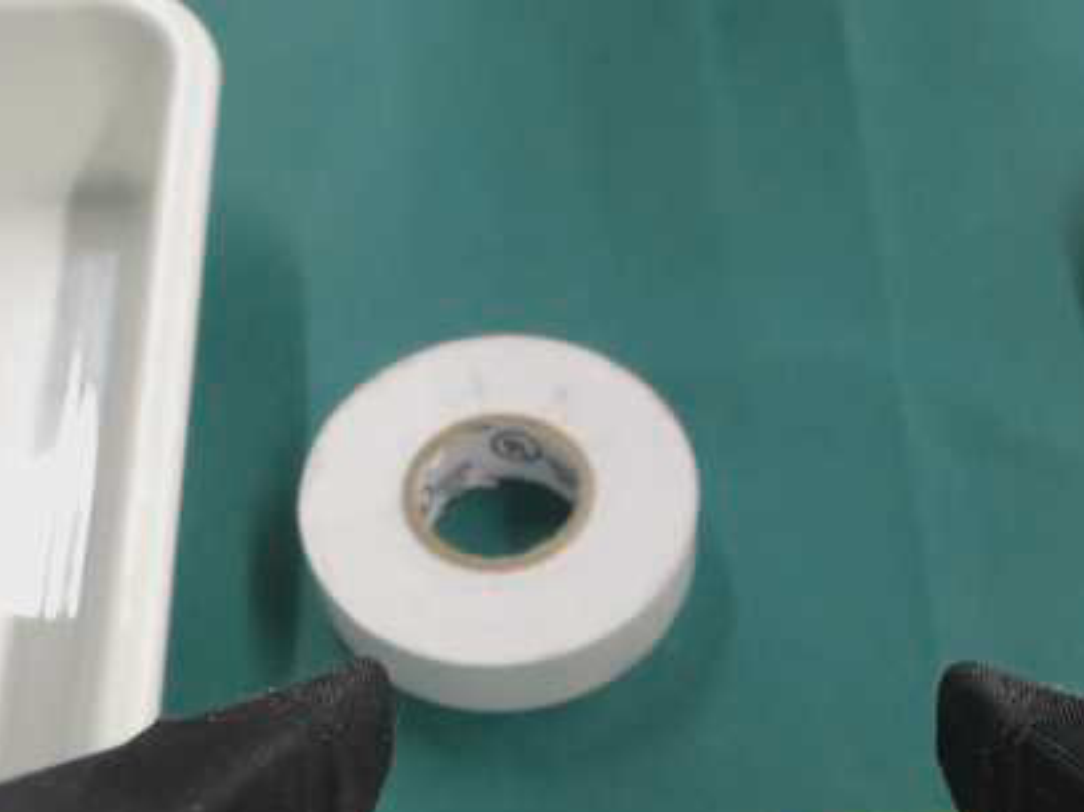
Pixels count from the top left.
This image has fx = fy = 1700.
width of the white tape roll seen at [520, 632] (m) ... 0.074
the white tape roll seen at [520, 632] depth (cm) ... 30.6
